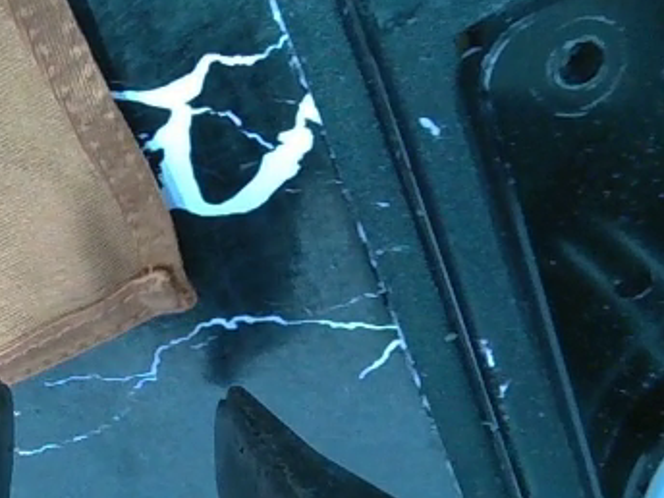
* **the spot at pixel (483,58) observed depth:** 5.5 inches
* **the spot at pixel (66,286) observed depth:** 5.5 inches
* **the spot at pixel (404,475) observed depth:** 6.7 inches
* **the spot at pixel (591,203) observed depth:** 6.1 inches
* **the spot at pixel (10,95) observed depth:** 4.9 inches
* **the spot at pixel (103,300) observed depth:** 5.6 inches
